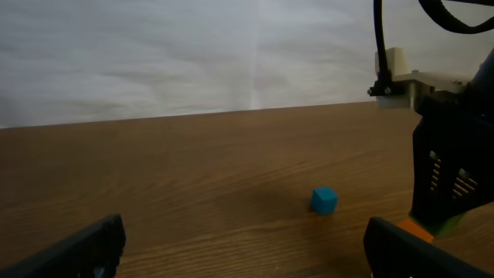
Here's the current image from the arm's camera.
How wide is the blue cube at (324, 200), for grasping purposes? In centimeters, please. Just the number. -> 3.5
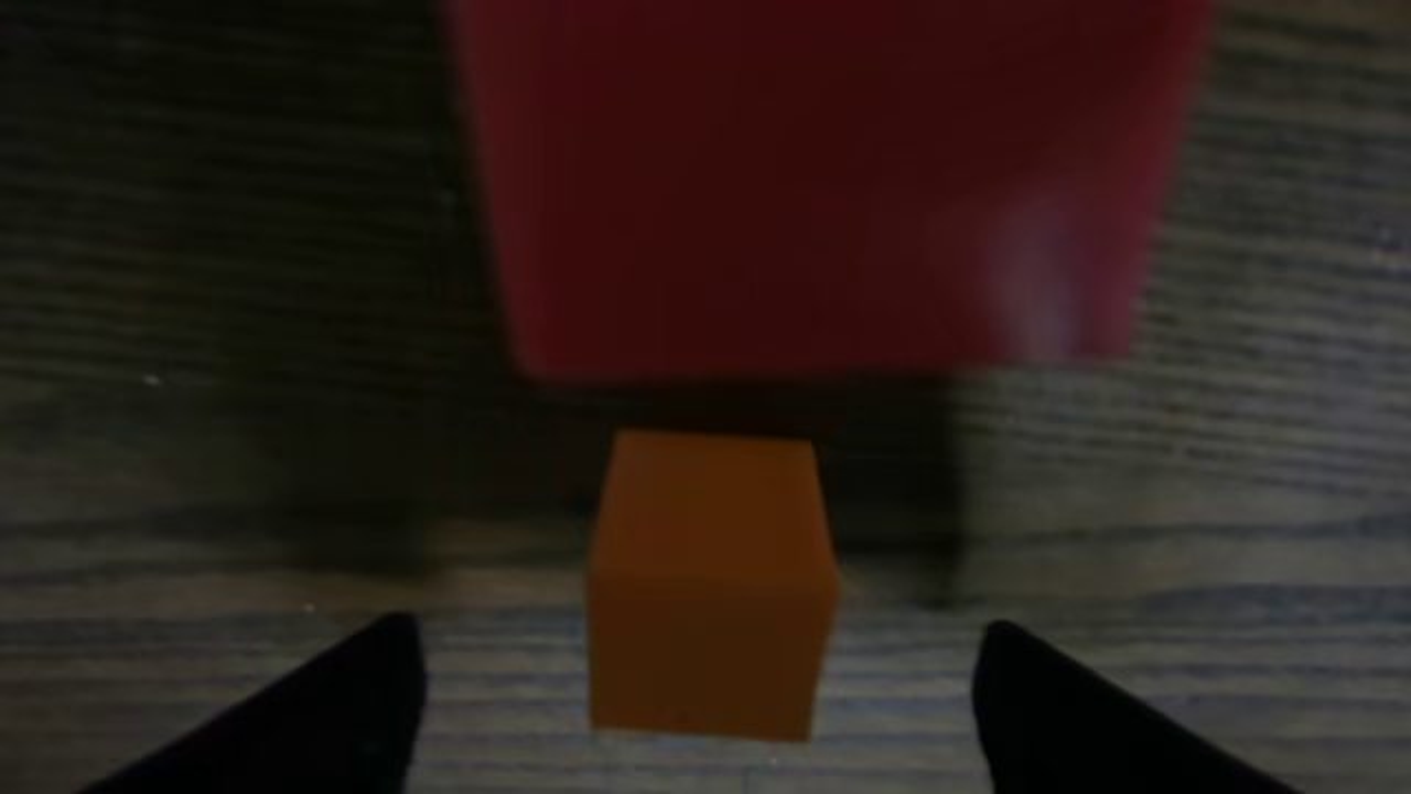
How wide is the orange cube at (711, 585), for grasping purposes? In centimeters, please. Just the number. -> 2.5
